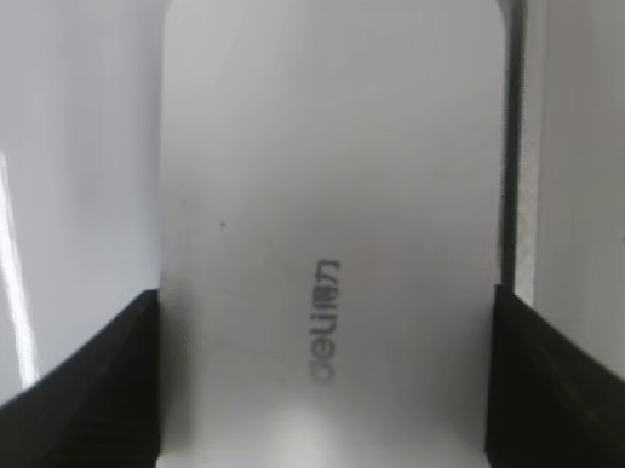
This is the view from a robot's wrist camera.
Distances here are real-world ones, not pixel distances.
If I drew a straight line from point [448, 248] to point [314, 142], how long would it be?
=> 3.1 cm
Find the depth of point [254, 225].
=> 10.6 cm
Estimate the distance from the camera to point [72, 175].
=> 15.2 cm
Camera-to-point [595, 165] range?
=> 14.4 cm
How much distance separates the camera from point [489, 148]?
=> 10.6 cm
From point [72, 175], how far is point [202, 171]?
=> 6.2 cm
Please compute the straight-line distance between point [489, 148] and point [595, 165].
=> 5.4 cm
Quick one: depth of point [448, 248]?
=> 10.6 cm
